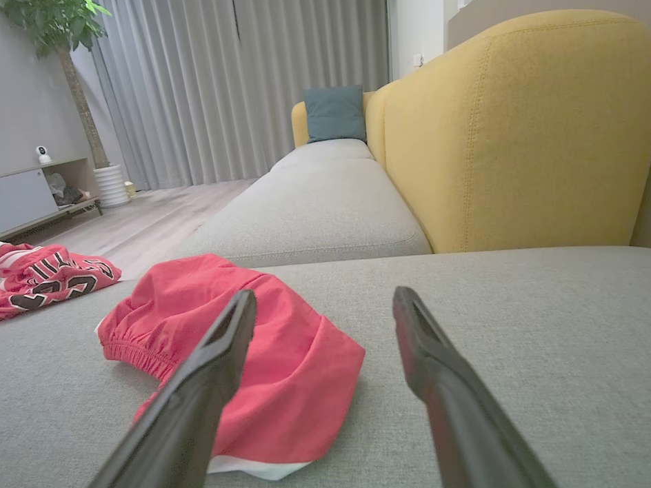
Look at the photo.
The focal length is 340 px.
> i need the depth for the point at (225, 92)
around 3.60 m
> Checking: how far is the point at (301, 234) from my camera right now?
around 0.69 m
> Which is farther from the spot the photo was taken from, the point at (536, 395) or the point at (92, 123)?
the point at (92, 123)
